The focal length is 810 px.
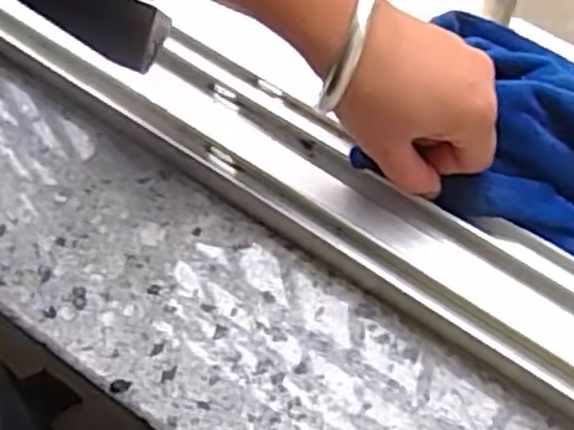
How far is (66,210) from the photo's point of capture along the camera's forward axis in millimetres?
436

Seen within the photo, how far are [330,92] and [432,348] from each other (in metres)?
0.129

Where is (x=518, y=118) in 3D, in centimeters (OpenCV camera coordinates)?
(11.7, -4.9, 40.1)

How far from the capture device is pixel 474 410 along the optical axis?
1.197ft

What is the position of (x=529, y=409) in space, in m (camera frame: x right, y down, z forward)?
(0.111, 0.089, 0.362)

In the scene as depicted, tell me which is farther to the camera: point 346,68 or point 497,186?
point 497,186

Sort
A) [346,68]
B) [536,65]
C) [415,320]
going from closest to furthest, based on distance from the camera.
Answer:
[346,68]
[415,320]
[536,65]

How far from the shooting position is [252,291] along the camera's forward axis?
40.5 cm

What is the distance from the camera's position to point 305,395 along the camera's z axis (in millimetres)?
377

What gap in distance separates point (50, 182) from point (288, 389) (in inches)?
6.81

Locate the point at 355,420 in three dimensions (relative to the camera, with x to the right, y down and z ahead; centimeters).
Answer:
(3.1, 9.4, 36.9)

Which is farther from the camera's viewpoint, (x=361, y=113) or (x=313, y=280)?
(x=313, y=280)

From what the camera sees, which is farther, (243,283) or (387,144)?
(243,283)

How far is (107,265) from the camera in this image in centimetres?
41.9

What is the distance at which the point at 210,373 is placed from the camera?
0.387 metres

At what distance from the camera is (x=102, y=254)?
42.2cm

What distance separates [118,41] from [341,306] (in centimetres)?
15.8

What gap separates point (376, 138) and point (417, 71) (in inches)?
1.46

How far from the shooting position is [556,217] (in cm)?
39.3

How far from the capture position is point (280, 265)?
0.409 meters

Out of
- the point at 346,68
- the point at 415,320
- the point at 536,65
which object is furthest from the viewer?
the point at 536,65

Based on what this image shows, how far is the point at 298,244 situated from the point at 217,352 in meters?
0.067

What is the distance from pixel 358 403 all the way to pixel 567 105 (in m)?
0.181
